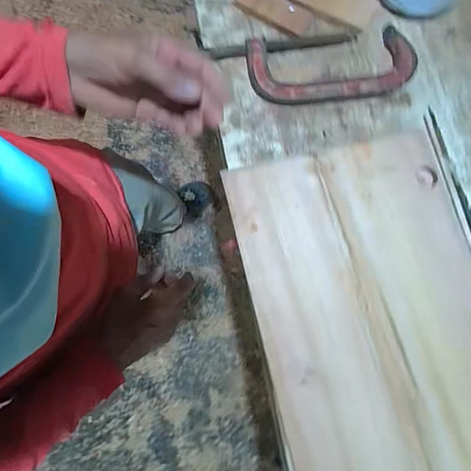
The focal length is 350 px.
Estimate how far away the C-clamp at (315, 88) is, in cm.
60.9
